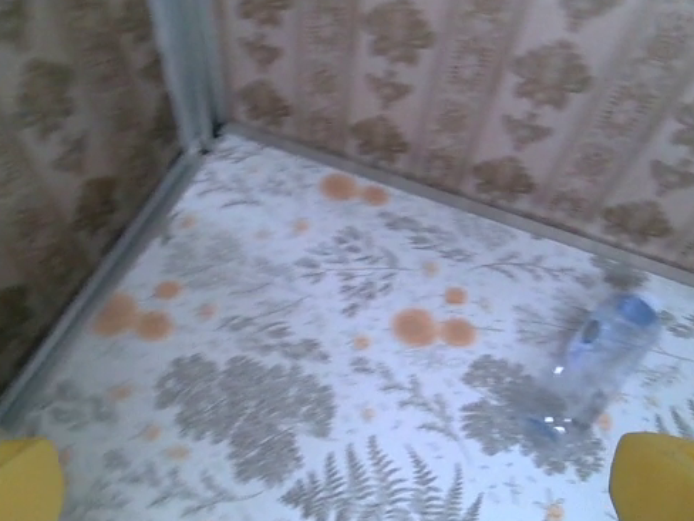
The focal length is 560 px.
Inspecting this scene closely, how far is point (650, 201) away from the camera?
0.556 meters

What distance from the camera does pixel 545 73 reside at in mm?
489

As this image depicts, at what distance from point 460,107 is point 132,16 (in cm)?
32.3

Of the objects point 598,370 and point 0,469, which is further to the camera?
point 598,370

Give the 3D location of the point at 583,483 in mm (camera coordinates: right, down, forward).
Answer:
(192, 181, 456)

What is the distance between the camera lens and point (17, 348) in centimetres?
50.9

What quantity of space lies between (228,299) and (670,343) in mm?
421

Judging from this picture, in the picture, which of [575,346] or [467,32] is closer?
[467,32]

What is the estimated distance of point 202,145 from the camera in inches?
26.01

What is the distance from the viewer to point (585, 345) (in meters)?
0.521

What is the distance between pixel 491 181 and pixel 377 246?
15.1cm

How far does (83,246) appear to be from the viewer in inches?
21.80

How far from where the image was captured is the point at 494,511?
43.9cm

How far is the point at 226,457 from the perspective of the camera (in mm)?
445

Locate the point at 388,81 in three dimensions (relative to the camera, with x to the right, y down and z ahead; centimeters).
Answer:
(4.2, -17.9, 55.6)

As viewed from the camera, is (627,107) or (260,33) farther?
(260,33)

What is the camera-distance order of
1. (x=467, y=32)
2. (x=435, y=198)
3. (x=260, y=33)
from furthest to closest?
(x=435, y=198) > (x=260, y=33) > (x=467, y=32)

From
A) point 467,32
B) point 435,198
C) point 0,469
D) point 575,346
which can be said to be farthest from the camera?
point 435,198

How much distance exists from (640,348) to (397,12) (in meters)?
0.381

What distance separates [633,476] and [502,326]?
45.1 cm

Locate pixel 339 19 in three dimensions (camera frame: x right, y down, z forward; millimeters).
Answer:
(-8, -227, 519)

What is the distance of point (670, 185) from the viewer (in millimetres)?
532

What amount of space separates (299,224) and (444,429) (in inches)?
9.73
